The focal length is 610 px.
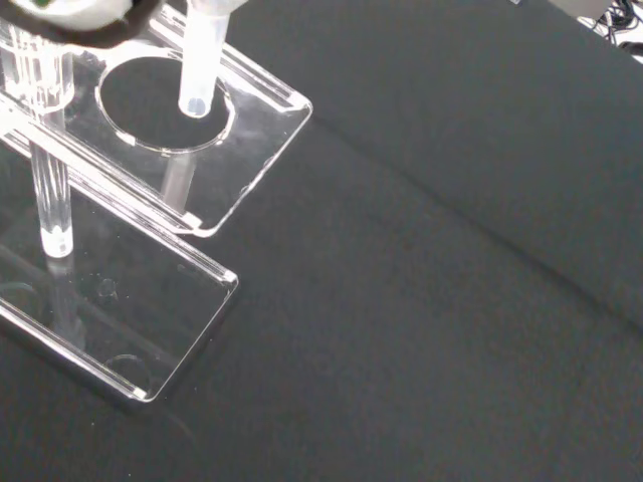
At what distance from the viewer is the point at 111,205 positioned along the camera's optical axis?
1.313 ft

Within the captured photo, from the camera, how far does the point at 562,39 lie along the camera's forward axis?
654 millimetres

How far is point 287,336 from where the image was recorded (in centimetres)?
39.7

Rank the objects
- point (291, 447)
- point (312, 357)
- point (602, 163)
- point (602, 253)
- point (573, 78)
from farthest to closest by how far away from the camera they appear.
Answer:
point (573, 78), point (602, 163), point (602, 253), point (312, 357), point (291, 447)

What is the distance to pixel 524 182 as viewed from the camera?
1.756ft

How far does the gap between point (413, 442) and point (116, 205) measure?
9.63 inches

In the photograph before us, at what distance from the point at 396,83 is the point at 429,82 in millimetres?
35

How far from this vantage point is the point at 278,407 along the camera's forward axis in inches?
14.72

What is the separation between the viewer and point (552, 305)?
1.572ft

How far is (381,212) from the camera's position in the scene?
1.539ft

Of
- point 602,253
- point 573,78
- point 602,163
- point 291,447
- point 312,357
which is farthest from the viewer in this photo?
point 573,78

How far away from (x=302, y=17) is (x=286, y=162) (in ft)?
0.521

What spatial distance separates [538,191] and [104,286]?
36.3 centimetres

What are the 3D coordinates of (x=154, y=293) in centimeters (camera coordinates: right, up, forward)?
(-10.5, -3.2, 38.2)

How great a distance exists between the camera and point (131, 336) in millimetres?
365

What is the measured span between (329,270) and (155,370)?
0.444 ft

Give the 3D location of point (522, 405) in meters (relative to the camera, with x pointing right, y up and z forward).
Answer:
(0.138, -0.114, 0.429)

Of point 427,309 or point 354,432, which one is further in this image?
point 427,309

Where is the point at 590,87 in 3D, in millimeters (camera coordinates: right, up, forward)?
(270, 157, 629)

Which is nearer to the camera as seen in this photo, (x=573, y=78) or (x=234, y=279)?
(x=234, y=279)

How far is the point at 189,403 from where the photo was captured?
358mm

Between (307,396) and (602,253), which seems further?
(602,253)

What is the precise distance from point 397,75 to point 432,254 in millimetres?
179
